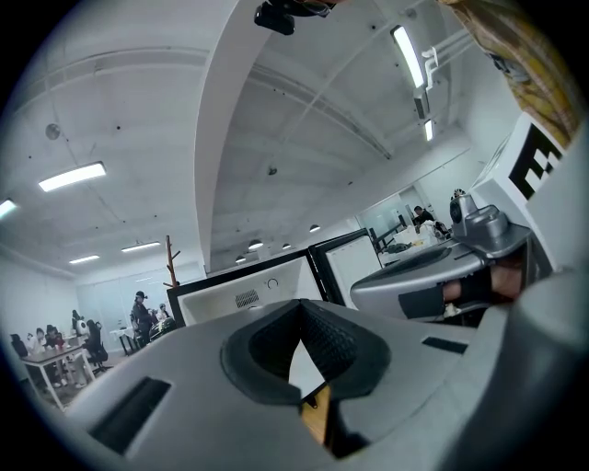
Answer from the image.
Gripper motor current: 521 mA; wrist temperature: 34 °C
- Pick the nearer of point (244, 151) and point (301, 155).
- Going with point (244, 151).
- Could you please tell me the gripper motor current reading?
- 521 mA
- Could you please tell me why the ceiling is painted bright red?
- The ceiling is actually white or pale grey, not bright red.
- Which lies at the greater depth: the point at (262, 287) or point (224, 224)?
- Point (224, 224) is farther.
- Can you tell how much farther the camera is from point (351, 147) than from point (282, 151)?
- I'd say 0.51 m.
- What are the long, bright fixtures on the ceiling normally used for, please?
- Lighting the room
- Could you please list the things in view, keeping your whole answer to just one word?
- Gripper
